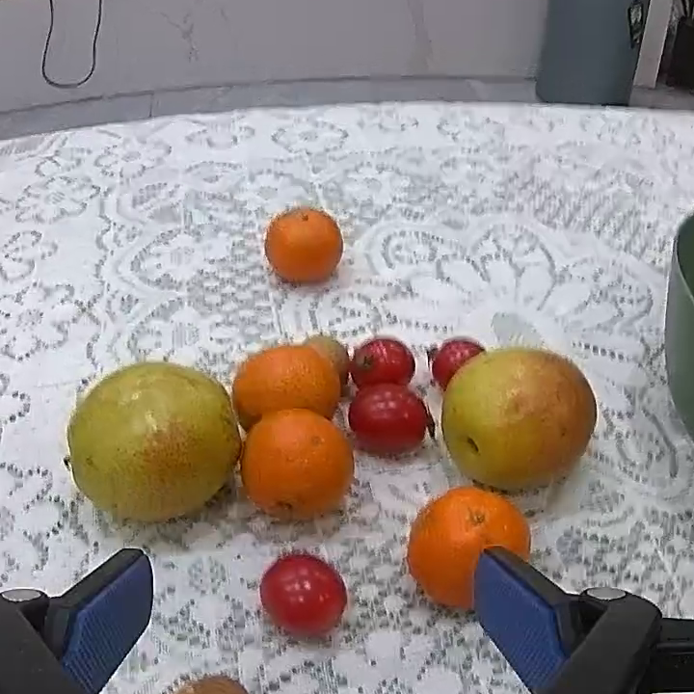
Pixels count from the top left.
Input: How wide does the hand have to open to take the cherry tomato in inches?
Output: 1.3 in
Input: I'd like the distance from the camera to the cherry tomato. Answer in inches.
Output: 9.8 in
